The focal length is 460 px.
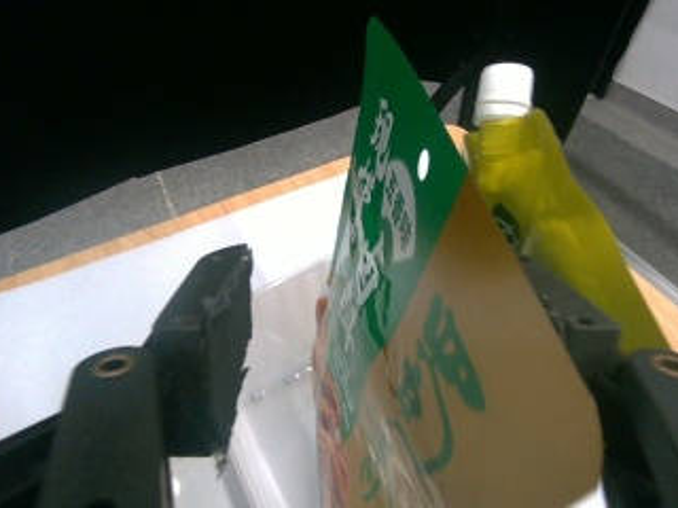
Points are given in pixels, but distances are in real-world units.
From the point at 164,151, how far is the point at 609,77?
58.98 inches

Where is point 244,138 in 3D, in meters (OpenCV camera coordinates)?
(-0.276, -0.337, 1.337)

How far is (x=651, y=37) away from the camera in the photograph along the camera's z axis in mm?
1442

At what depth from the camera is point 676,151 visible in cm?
146.7

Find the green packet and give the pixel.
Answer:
[395, 263]

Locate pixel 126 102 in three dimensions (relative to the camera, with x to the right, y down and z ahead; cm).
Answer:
(-51.3, -36.5, 108.7)

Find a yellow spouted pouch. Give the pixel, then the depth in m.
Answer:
(554,223), 0.137 m

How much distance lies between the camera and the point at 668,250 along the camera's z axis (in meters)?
1.218

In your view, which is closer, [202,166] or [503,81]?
[503,81]

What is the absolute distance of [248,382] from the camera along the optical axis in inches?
11.72

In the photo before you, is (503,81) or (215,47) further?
(215,47)

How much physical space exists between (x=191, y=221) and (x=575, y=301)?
401 mm

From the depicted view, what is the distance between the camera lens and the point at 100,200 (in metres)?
1.393

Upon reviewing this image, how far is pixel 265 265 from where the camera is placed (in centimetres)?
38.9

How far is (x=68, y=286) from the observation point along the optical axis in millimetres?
378

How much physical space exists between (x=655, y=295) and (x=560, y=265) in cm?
31.5

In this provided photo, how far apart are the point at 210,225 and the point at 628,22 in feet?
5.366

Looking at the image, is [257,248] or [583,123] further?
[583,123]

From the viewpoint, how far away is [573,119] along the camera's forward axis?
1215mm
